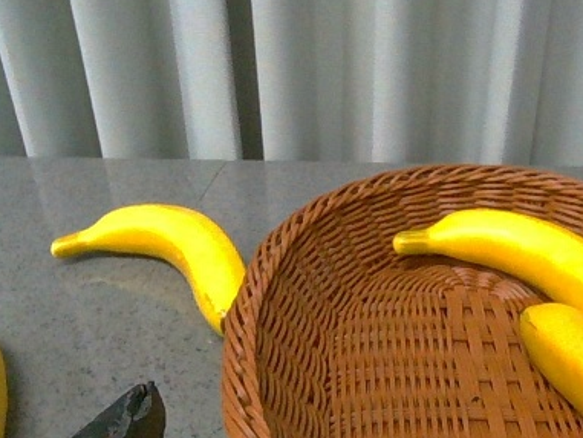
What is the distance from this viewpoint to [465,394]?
0.307 meters

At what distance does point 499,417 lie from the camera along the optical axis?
290 mm

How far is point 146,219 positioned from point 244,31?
25.7 cm

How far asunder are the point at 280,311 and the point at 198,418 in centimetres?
7.1

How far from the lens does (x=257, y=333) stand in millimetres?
283

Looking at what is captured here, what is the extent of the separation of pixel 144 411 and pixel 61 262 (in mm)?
410

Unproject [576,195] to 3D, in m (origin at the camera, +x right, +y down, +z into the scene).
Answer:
(0.190, -0.016, 0.394)

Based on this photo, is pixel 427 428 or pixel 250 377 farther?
pixel 427 428

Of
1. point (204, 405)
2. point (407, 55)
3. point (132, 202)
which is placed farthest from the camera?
point (407, 55)

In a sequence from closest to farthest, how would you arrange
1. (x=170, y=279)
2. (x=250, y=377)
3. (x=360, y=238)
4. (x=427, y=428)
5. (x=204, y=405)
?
(x=250, y=377)
(x=427, y=428)
(x=204, y=405)
(x=360, y=238)
(x=170, y=279)

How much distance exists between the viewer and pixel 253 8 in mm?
592

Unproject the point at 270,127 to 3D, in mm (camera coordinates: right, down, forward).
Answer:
(-21, -94, 649)

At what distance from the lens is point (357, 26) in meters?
0.619

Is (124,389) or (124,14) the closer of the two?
(124,389)

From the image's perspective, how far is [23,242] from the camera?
50.8 cm

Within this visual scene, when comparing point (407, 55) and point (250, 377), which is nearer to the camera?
point (250, 377)

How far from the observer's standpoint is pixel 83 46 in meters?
0.633

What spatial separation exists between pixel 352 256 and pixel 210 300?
9.8cm

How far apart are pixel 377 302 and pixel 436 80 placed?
335 millimetres

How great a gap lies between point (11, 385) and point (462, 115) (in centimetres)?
49.4

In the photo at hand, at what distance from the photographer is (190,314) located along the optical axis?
1.323 feet

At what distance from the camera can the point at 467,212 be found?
16.13 inches

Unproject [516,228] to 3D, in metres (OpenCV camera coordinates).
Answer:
(0.146, 0.006, 0.385)
